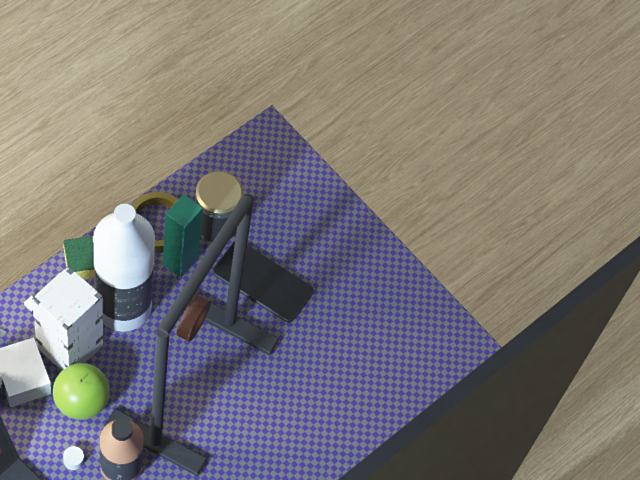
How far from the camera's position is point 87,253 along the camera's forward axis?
9.025 feet

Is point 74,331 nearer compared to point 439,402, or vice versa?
point 439,402

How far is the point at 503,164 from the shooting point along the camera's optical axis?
3.846 m

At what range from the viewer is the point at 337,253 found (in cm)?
284.0

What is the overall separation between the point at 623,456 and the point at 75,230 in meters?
1.209

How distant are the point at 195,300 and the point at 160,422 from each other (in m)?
0.272

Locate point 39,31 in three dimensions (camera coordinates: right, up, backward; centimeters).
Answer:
(-61.2, 45.5, -387.4)

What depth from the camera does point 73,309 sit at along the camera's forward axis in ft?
8.362

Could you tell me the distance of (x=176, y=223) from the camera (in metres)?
2.643

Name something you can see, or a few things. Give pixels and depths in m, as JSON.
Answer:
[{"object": "box", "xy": [68, 319], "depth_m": 2.541}]

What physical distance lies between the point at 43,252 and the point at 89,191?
0.170m

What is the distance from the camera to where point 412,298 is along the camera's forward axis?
9.246 feet

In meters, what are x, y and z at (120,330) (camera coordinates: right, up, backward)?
(-0.308, -0.140, -2.738)

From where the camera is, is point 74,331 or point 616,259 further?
point 74,331

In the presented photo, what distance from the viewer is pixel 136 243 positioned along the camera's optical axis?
2519mm

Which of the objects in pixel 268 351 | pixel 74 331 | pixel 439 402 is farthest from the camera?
pixel 268 351

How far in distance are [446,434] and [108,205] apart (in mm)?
1599

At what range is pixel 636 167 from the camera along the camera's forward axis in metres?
3.878
